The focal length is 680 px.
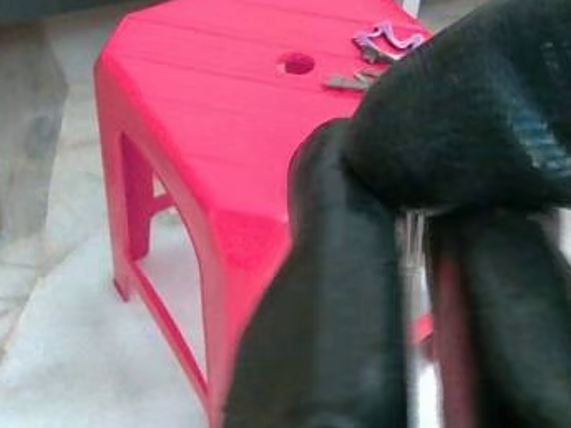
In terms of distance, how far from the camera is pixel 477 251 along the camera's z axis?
0.064 meters

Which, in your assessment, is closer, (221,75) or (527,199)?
(527,199)

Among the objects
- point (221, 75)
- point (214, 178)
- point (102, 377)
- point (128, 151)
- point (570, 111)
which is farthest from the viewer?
point (102, 377)

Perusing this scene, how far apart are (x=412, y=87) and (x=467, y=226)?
0.051 feet

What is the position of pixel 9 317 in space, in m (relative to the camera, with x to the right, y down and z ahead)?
(-0.360, 0.133, 0.951)

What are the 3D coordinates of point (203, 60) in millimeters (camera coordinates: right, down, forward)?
(-66, -126, 553)

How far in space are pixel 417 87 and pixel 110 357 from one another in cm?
90.0

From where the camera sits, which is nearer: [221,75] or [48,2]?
[221,75]

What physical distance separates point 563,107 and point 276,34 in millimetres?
534

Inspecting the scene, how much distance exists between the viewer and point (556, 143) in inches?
2.34

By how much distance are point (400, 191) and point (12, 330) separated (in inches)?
37.57

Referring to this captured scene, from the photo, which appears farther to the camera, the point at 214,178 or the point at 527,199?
the point at 214,178

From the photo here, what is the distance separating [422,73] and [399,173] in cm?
1.1

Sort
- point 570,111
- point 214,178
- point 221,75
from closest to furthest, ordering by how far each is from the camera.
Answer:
point 570,111 < point 214,178 < point 221,75

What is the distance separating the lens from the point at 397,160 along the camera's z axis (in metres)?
0.070

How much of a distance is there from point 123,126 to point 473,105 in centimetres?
54.2

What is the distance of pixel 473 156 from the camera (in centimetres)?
6.4

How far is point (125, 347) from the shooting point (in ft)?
3.024

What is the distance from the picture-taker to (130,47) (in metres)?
0.562

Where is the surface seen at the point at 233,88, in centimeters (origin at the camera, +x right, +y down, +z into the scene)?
(-4.0, -10.0, 53.3)

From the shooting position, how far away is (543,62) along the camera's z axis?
0.058m

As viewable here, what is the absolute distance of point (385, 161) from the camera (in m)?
0.072

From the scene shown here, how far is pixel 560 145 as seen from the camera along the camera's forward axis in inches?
2.34
